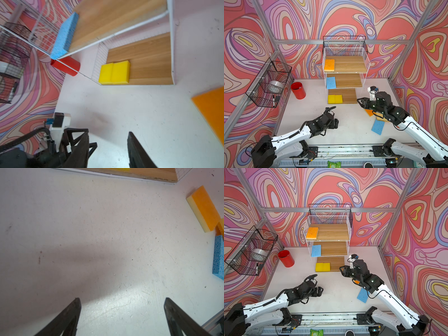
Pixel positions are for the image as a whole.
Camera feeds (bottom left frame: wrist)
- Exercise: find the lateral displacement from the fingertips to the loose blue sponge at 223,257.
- 303 mm right
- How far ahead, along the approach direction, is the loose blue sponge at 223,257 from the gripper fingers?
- approx. 175 mm
